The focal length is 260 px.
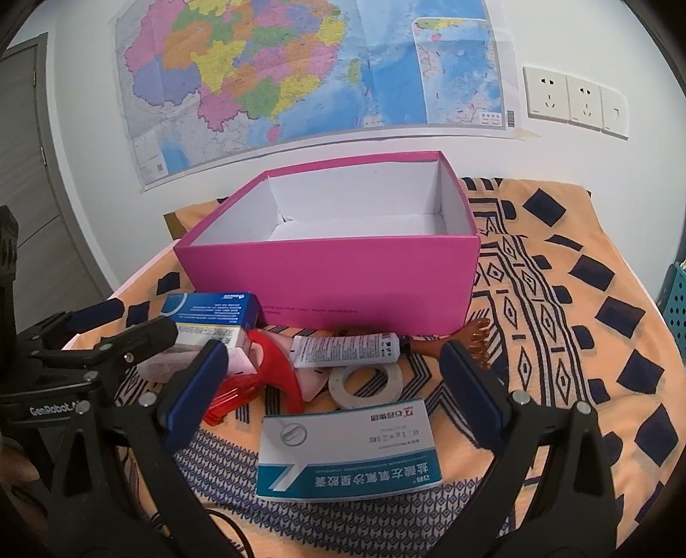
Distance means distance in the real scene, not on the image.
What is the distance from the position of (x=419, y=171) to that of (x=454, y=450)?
353 mm

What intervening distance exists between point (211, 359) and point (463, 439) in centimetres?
16.8

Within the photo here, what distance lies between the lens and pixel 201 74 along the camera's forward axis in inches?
15.45

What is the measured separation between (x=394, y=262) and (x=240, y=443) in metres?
0.19

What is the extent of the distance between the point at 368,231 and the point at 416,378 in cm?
24.8

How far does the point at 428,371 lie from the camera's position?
0.20m

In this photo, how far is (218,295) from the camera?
23.9 cm

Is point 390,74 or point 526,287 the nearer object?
point 526,287

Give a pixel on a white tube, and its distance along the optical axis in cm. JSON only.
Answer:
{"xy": [348, 349], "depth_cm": 20.1}

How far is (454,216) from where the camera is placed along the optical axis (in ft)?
0.89

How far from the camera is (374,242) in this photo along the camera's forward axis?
0.18m

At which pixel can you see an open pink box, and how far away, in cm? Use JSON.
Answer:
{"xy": [330, 274], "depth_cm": 20.9}

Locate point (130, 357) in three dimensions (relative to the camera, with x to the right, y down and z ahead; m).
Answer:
(-0.101, 0.044, 0.097)

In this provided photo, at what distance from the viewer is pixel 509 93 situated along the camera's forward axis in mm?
272

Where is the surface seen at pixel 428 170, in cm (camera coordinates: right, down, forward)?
(14.1, -14.6, 35.3)

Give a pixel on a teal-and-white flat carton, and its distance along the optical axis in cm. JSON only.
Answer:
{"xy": [348, 456], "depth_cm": 13.6}

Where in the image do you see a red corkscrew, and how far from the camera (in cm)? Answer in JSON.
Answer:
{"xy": [266, 377], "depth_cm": 19.3}

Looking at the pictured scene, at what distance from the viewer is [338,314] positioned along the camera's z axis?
0.781ft

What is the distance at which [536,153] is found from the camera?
0.31 meters

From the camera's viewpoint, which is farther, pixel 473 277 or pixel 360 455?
pixel 473 277

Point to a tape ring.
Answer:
(367, 382)

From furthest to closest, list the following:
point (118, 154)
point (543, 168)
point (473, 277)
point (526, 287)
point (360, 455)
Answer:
point (118, 154) > point (543, 168) > point (526, 287) > point (473, 277) > point (360, 455)

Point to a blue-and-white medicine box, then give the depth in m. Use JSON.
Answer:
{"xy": [210, 312], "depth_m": 0.226}
